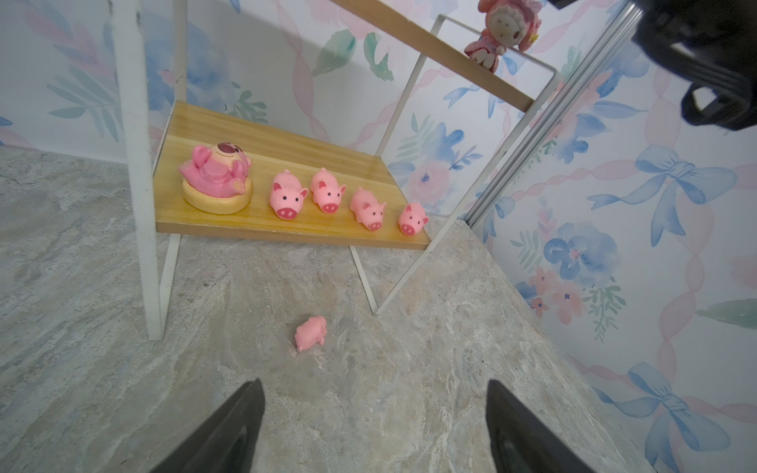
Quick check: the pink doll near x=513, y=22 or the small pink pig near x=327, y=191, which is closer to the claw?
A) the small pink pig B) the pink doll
A
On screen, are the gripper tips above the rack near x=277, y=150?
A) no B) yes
A
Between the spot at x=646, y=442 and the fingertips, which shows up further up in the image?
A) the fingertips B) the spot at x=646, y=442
A
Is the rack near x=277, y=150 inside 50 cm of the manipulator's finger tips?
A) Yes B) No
A
